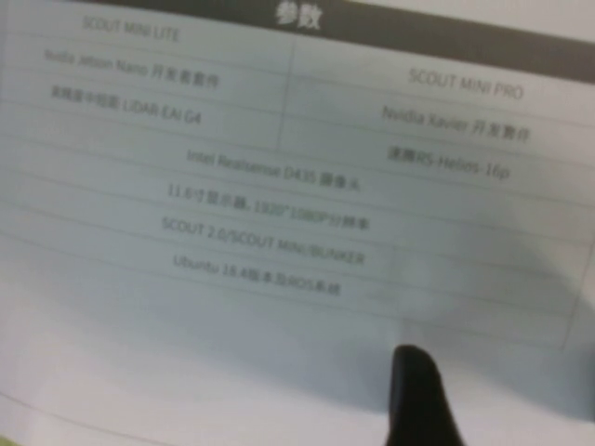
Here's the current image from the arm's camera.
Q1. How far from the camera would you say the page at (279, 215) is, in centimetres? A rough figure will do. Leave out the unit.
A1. 14

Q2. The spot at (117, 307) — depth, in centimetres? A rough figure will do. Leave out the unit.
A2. 15

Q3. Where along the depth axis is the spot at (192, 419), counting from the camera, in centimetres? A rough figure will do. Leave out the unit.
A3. 15

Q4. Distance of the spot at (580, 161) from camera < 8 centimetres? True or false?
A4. False

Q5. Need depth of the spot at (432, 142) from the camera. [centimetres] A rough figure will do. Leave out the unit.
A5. 13

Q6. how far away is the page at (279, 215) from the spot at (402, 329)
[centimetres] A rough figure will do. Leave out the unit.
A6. 4

